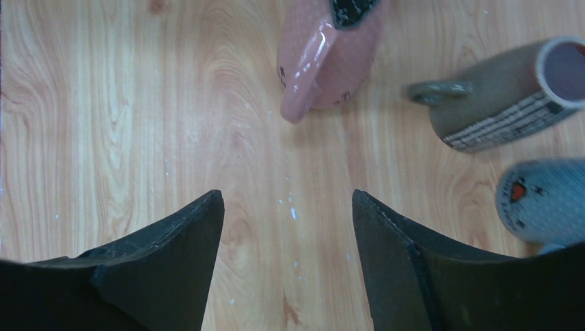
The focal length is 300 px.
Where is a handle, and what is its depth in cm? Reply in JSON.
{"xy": [303, 89], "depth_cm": 17.3}
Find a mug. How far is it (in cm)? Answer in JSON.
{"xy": [519, 92], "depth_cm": 17.0}
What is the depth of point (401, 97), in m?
0.244
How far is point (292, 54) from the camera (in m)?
0.179
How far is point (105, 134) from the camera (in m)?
0.223
